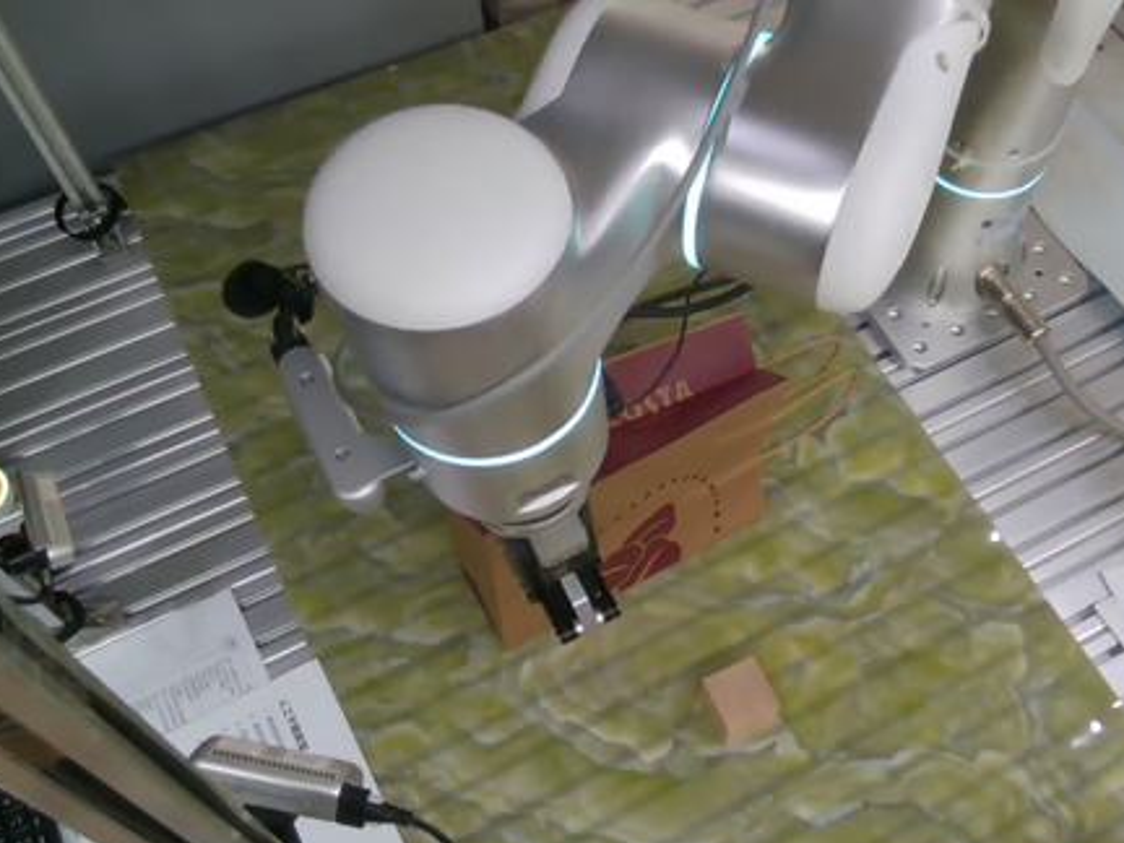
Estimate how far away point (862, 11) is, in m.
0.470
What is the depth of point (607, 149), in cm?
43.9
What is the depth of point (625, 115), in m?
0.449
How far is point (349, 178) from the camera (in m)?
0.384
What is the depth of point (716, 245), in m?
0.493
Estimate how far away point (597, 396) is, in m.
0.552
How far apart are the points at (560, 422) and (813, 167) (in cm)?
14.9
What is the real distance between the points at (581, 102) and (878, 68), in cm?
11.6
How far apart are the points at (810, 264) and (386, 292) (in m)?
0.172
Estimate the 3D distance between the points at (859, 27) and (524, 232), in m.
0.172
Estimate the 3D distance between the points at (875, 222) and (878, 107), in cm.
4.4
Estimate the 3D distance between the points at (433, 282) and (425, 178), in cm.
3.3
